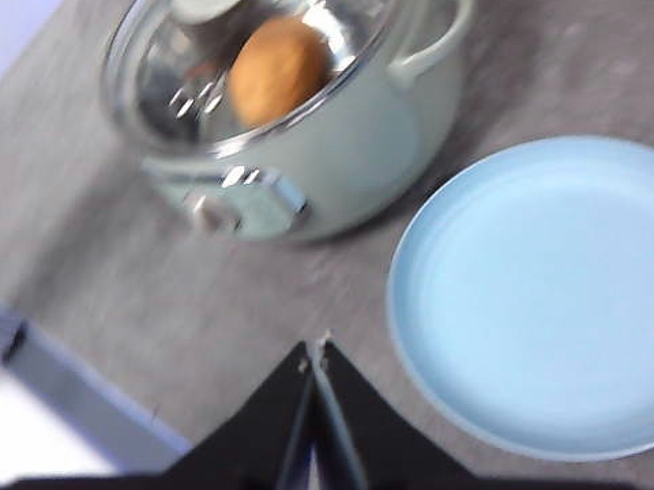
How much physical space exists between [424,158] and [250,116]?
128 millimetres

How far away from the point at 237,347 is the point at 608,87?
32.2 centimetres

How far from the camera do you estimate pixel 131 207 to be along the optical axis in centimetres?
58.4

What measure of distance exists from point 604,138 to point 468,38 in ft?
0.49

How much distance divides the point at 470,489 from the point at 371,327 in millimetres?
367

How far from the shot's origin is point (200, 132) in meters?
0.46

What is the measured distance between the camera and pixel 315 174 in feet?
1.25

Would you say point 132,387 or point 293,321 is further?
point 132,387

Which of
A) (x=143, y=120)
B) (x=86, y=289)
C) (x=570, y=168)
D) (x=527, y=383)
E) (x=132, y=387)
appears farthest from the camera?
(x=86, y=289)

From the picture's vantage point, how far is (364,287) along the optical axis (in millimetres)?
439

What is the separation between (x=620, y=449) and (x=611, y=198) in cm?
15.2

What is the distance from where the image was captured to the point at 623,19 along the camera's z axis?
448 millimetres

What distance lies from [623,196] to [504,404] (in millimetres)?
148

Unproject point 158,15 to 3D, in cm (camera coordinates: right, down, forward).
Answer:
(-13.0, -17.8, 47.3)

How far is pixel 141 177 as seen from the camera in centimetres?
59.8

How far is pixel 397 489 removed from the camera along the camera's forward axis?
0.07 meters

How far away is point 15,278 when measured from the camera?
0.61 meters

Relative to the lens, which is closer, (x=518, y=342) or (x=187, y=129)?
(x=518, y=342)

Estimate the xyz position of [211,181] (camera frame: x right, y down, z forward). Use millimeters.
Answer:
(-72, -40, 384)

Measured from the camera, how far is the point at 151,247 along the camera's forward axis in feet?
1.80

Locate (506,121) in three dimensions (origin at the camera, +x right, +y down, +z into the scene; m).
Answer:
(0.131, -0.090, 0.451)

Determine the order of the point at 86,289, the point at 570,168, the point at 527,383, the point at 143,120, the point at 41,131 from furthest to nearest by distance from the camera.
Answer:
the point at 41,131
the point at 86,289
the point at 143,120
the point at 570,168
the point at 527,383

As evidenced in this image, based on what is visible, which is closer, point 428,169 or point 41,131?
point 428,169
